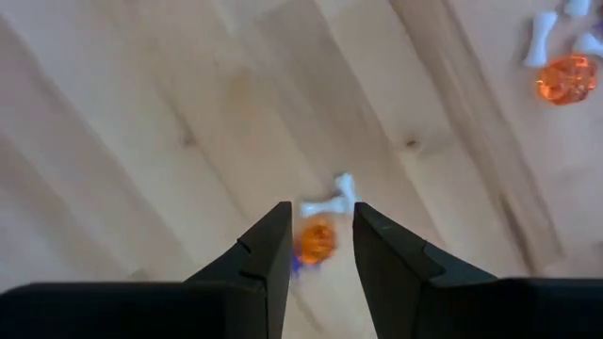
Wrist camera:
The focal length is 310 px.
Question: If I want the fingers aimed exactly at the white bone @ (545, 19), how do I shift them without going forward, in cm? Return JSON. Use signs: + is right and down.
Answer: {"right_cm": 10.5, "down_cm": -7.1}

Question: How far does the arm still need to advance before the fingertips are even with the white bone @ (545, 19), in cm? Return JSON.
Answer: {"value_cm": 6.1}

